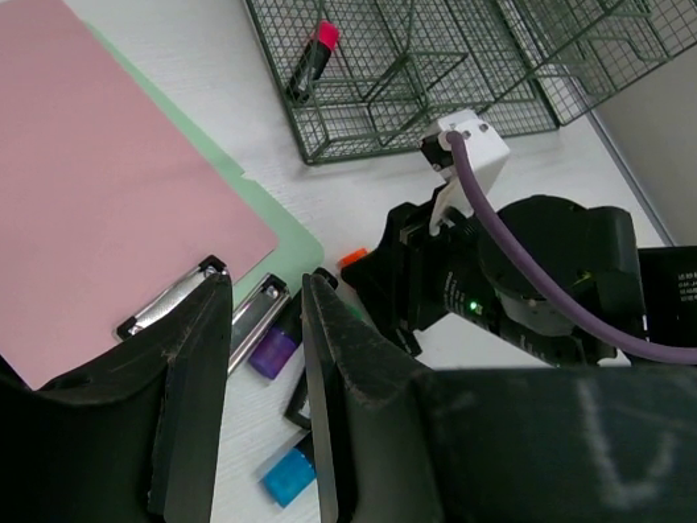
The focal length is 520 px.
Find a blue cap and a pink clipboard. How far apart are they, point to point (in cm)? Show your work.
Blue cap: pixel (289, 477), depth ≈ 36.8 cm
Pink clipboard: pixel (23, 167), depth ≈ 38.5 cm
Offset across the image ≈ 30.0 cm
Depth offset = 38.5 − 36.8 = 1.7 cm
Total distance = √(offset across the image² + depth offset²) = √(30.0² + 1.7²) = 30.0 cm
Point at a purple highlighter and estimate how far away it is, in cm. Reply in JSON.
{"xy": [284, 337], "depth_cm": 40.5}
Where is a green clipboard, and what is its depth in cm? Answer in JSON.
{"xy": [298, 252], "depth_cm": 45.5}
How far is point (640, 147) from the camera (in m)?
0.731
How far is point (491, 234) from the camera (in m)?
0.256
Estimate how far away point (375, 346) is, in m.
0.090
